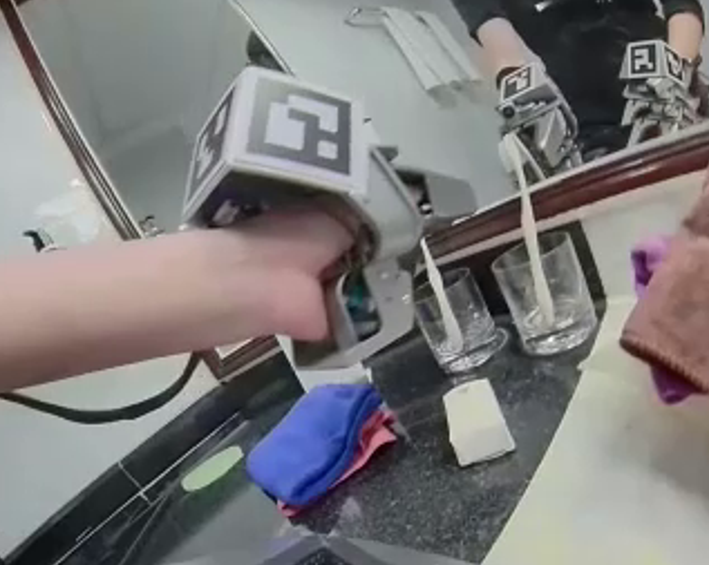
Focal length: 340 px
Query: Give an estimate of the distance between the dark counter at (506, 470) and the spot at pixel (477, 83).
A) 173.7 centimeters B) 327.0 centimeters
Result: A
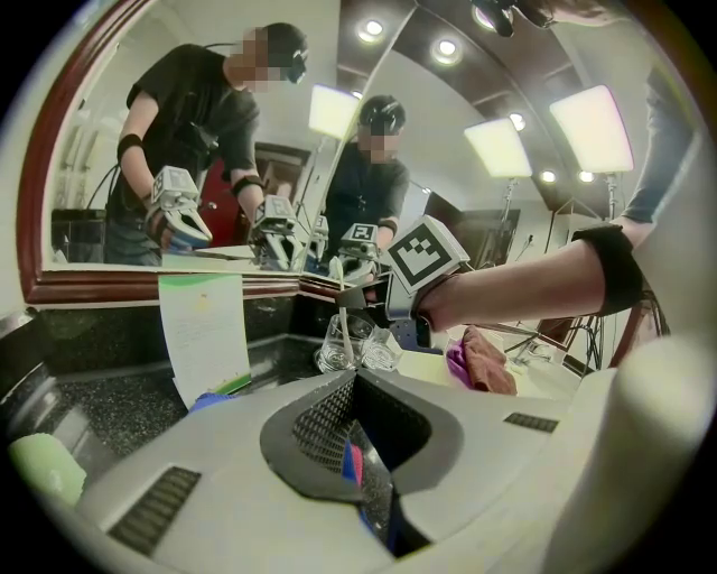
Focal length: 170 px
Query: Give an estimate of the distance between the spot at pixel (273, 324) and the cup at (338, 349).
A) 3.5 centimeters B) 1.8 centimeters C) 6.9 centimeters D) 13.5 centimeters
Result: D
